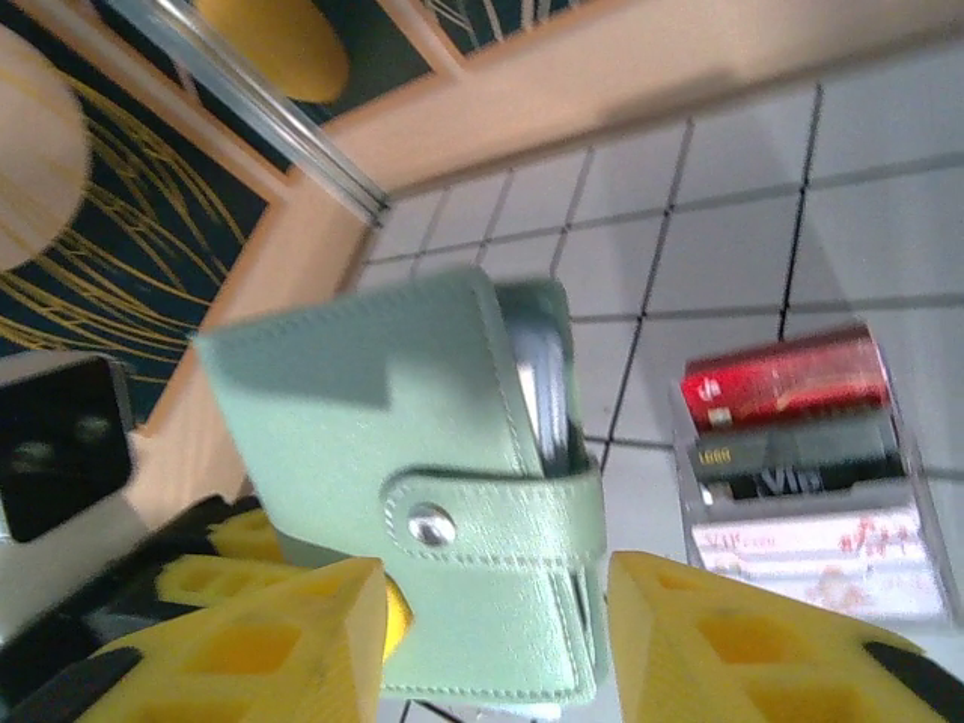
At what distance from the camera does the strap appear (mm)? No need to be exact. 125
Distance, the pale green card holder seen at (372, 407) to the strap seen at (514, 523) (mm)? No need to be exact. 38
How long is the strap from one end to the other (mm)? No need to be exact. 48
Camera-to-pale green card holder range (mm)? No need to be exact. 122
